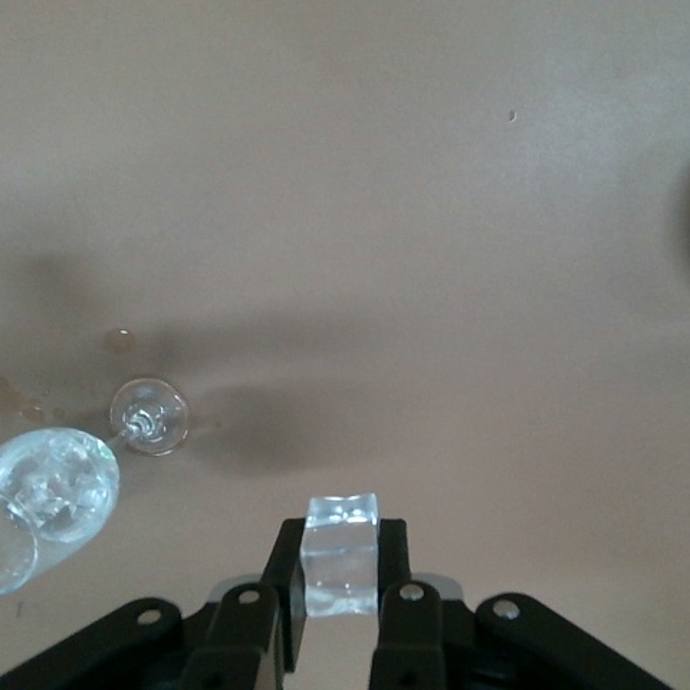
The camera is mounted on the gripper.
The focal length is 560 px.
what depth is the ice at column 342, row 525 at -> Approximately 153 millimeters
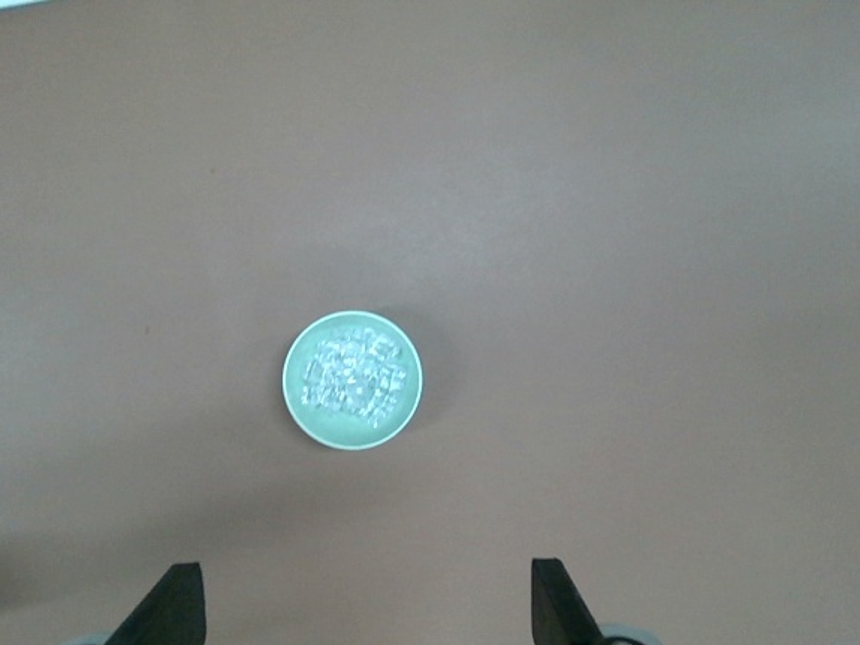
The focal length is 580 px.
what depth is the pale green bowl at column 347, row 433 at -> Approximately 581 millimeters
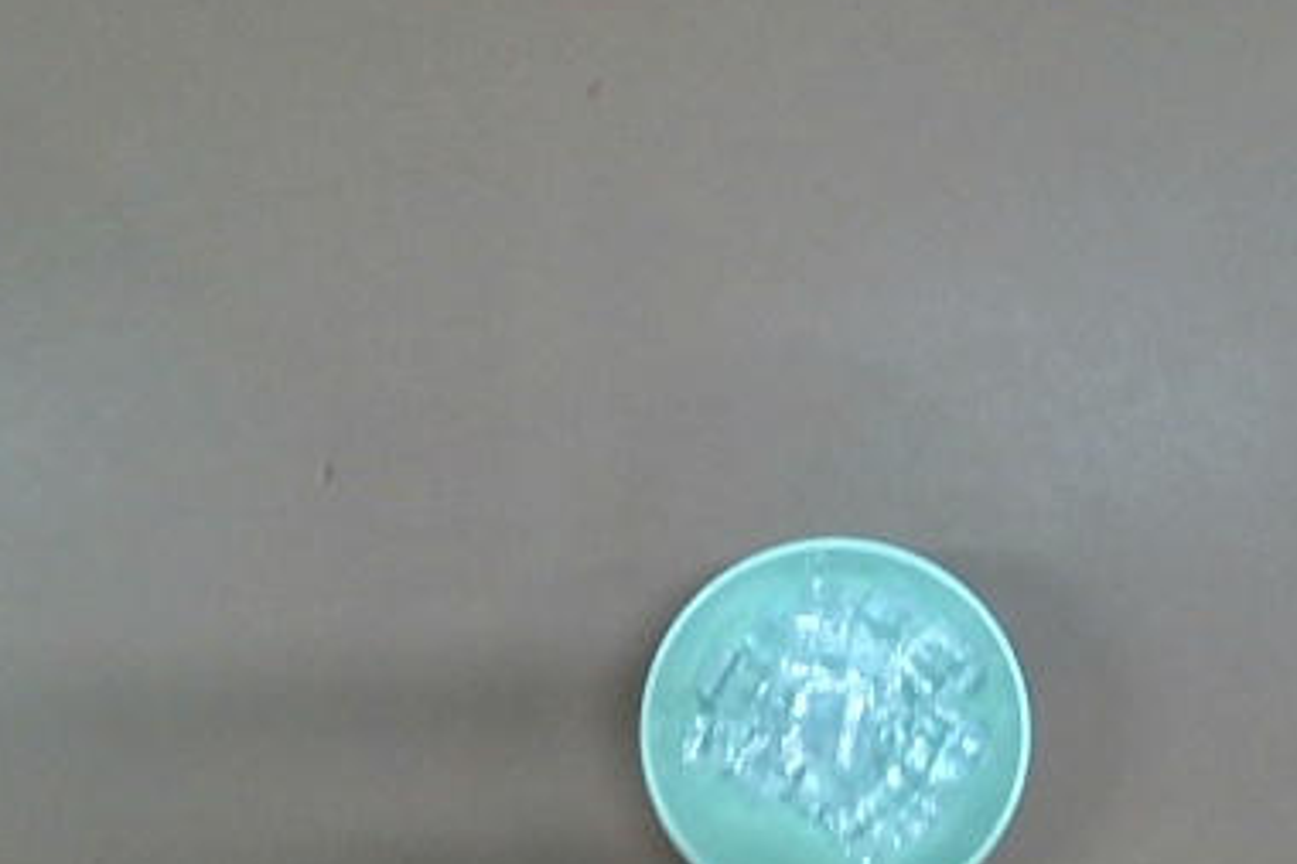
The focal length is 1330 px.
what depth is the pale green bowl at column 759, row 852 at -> Approximately 477 millimeters
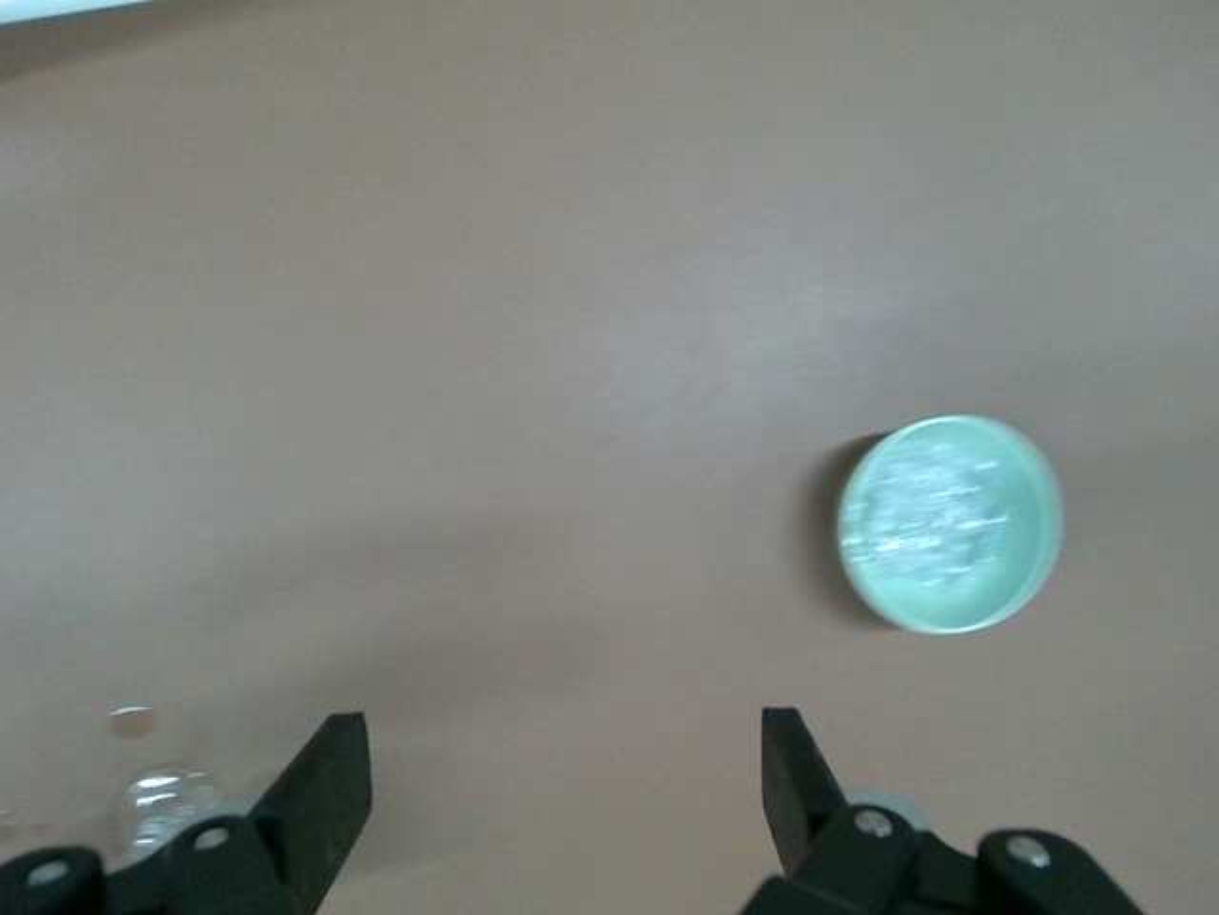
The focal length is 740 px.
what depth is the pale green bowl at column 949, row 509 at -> Approximately 480 millimeters
